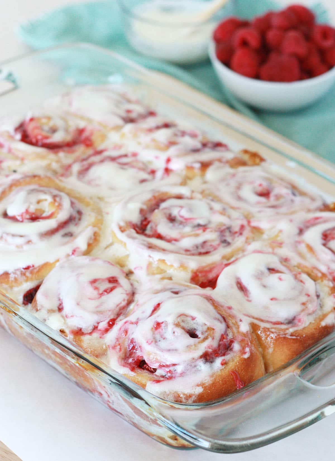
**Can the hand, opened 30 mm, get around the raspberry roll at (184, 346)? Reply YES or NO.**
NO

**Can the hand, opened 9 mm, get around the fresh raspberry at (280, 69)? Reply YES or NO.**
NO

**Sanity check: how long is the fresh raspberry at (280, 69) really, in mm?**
28 mm

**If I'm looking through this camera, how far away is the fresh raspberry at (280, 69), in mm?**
592 mm

